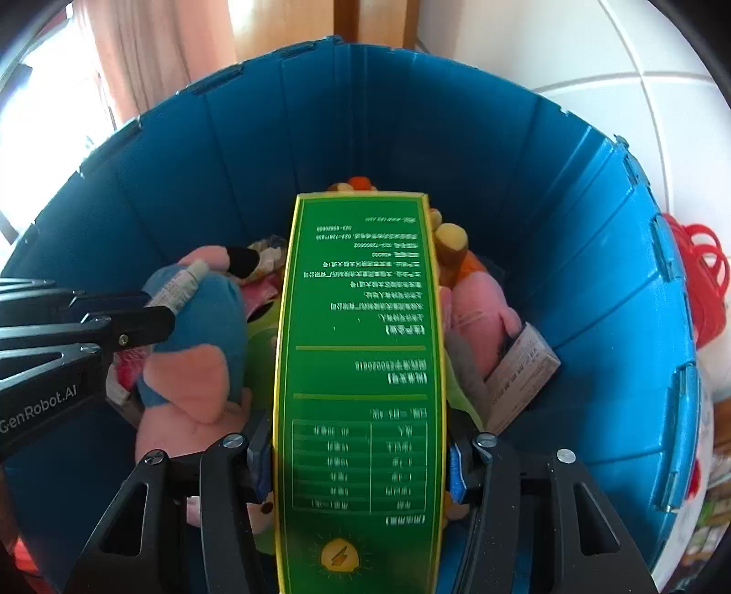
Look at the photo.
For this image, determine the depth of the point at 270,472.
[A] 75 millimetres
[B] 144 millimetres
[A]
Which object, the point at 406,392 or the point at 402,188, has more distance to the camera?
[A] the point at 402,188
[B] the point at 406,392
[A]
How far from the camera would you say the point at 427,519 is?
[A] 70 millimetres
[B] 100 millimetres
[A]
